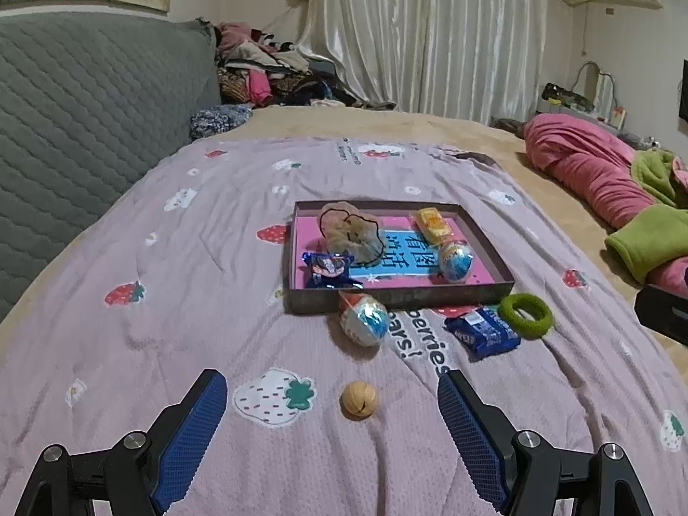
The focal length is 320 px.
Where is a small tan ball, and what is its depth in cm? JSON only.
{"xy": [359, 399], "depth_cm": 26.9}
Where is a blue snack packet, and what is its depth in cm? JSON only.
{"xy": [328, 267], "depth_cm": 41.1}
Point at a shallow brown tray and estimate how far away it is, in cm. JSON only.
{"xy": [489, 247], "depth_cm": 46.6}
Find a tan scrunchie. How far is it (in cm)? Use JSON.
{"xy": [354, 230], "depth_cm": 46.9}
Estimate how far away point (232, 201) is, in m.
0.588
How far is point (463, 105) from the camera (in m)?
2.427
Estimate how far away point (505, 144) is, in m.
1.180
